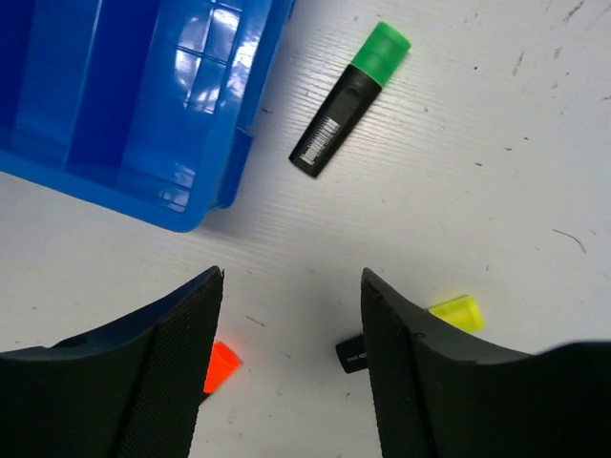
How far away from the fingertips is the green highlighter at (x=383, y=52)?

The gap is 16.5 centimetres.

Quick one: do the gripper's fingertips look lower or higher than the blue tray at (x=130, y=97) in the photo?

The gripper's fingertips are lower in the photo.

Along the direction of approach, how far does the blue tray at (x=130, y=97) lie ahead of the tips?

Estimated 14.7 centimetres.

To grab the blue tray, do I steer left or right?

From what I can see, left.

